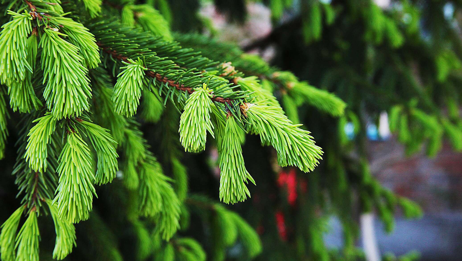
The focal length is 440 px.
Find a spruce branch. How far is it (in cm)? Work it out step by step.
Position in the image: (160, 76)
Edge pixels: (96, 44), (228, 103)
Size in pixels = √((228 − 96)² + (103 − 44)²) = 145 px
Real size ≈ 8.5 cm
Distance = focal length × real size ÷ size in pixels = 440 × 8.5 ÷ 145 = 25.8 cm
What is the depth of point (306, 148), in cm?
22.9
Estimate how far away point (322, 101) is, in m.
0.373
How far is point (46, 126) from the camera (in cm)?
23.9
